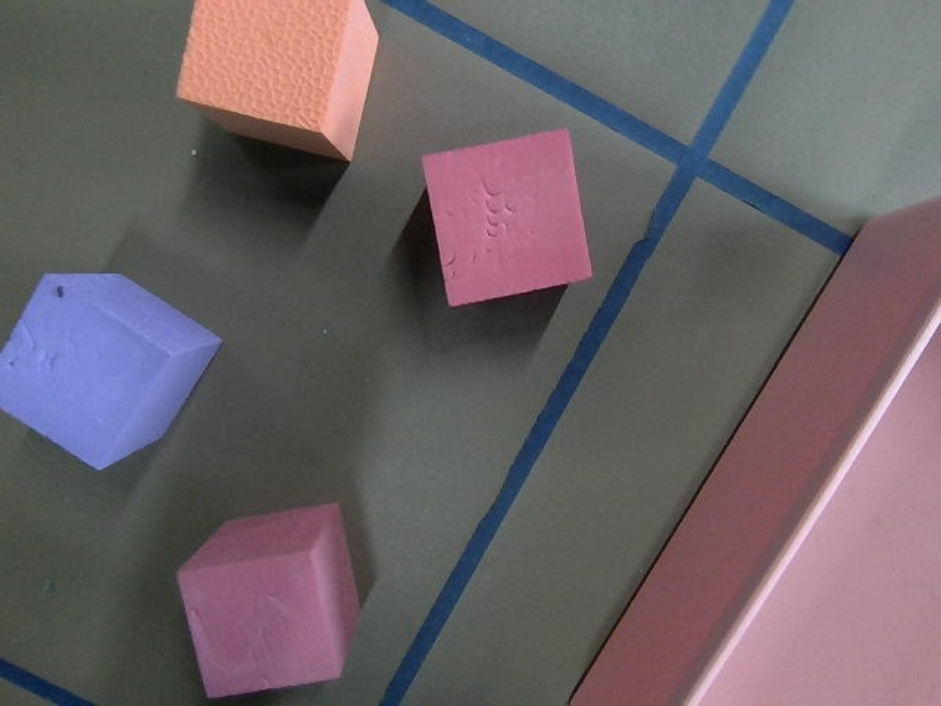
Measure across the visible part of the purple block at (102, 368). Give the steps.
True size ≈ 7.8 cm
Endpoints: (22, 317), (175, 414)
Apparent size = √((175 - 22)² + (414 - 317)²) = 181 px
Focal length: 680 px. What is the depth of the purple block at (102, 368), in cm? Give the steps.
Depth = focal length × true size / apparent size = 680 × 7.8 / 181 = 29.3 cm
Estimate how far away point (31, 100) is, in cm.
32.9
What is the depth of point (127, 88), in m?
0.33
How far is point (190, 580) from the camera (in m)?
0.29
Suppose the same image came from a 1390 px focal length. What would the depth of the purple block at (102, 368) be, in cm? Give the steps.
Depth = focal length × true size / apparent size = 1390 × 7.8 / 181 = 59.9 cm
